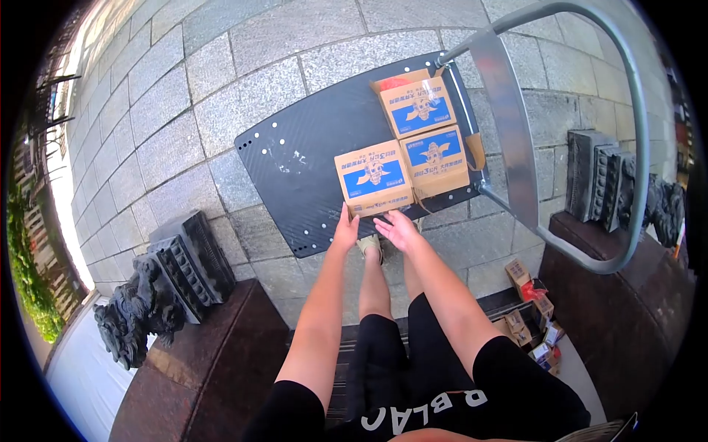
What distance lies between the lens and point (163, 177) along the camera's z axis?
37.94 inches

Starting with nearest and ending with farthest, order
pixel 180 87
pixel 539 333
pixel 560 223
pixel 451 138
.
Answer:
1. pixel 451 138
2. pixel 180 87
3. pixel 560 223
4. pixel 539 333

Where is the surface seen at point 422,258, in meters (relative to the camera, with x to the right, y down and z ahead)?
(0.145, 0.091, 0.480)

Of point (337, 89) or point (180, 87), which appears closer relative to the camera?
point (337, 89)

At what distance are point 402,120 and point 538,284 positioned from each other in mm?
1545

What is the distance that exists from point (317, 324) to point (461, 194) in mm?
707

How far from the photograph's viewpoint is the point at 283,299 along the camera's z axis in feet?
4.293

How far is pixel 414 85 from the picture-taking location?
22.44 inches

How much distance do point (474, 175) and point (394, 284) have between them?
2.440ft

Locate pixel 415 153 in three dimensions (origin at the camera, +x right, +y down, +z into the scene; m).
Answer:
(0.177, -0.192, 0.655)

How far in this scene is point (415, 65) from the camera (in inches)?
24.80

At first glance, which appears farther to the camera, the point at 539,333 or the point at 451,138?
the point at 539,333

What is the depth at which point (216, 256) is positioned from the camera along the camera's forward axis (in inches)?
43.35

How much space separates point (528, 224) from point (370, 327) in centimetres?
53.9

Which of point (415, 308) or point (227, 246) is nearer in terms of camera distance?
point (415, 308)

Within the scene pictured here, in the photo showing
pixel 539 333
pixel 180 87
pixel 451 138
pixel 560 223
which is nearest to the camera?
pixel 451 138

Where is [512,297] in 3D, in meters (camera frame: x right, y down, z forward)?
(1.020, 0.525, 1.168)

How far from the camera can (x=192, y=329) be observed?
882 mm

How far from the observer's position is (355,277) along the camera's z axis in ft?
3.963

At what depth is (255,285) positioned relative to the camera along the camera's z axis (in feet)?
3.959

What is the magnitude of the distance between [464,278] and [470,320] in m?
1.042

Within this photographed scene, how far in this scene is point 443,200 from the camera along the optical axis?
809 mm

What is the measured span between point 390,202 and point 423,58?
525mm
